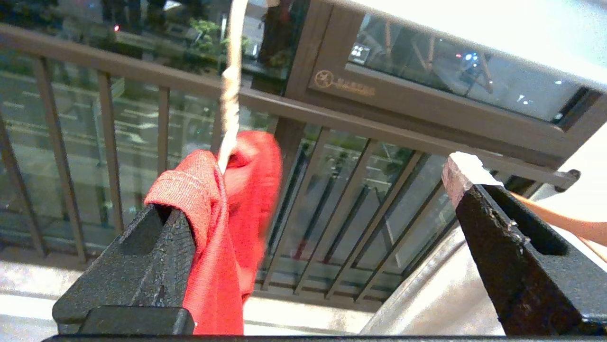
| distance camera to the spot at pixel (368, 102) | 751 mm. |
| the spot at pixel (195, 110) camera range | 729 mm. |
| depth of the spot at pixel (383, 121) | 780 mm. |
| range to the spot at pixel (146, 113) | 732 mm. |
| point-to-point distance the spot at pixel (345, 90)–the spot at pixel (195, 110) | 362 mm. |
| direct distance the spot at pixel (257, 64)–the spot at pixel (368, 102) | 281 mm. |
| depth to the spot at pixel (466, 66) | 731 mm. |
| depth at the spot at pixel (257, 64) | 700 mm. |
